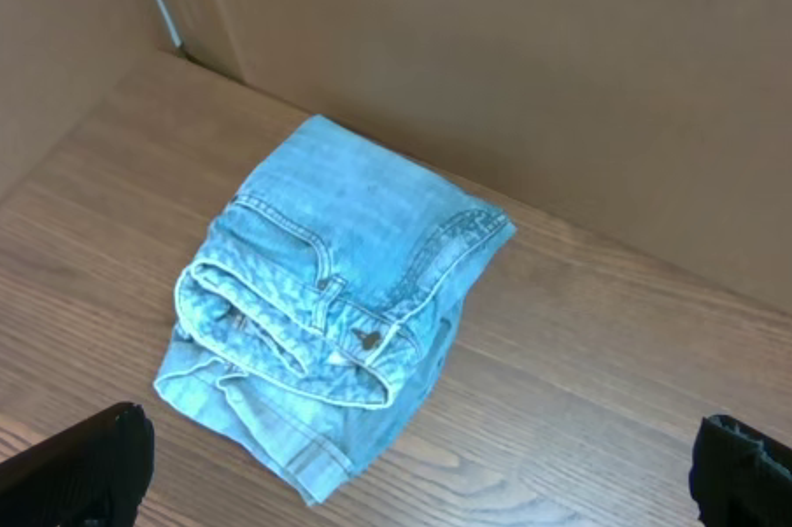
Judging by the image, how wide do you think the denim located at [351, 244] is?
8.4 in, roughly.
